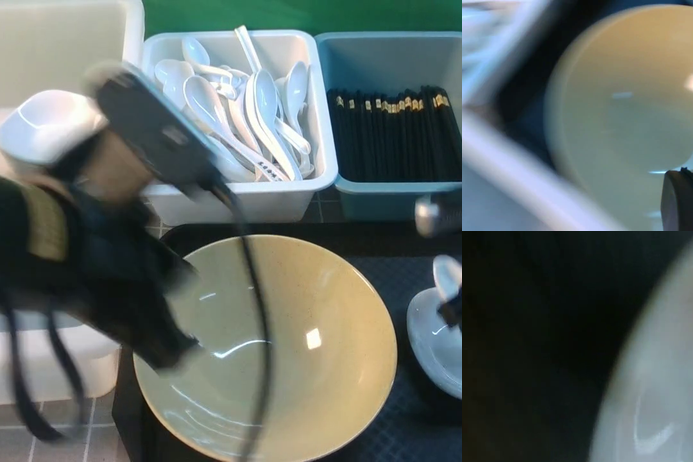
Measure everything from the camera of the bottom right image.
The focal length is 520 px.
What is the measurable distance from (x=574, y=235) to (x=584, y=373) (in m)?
0.04

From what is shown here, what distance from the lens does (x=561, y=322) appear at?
0.16 m

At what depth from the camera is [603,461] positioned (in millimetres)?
163

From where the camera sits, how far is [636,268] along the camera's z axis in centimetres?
14.8

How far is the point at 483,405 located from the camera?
0.548 ft

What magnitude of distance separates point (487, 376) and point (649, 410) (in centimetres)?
5.0

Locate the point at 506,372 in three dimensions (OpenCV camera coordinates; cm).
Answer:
(-2.1, 0.8, 16.3)

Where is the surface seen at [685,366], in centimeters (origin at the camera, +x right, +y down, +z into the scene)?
(3.2, 0.6, 15.1)

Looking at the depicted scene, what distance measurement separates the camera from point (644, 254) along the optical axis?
14.6 cm

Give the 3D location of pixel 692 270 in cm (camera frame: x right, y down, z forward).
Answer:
(3.2, -2.2, 14.4)

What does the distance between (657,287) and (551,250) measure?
3.1 centimetres

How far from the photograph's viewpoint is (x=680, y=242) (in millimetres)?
143

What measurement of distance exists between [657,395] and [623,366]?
0.043 ft

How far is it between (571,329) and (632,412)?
1.23 inches

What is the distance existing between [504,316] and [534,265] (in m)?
0.02

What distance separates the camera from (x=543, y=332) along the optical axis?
15.8 cm

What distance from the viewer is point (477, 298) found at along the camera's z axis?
159 mm

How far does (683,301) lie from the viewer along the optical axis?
14.6cm
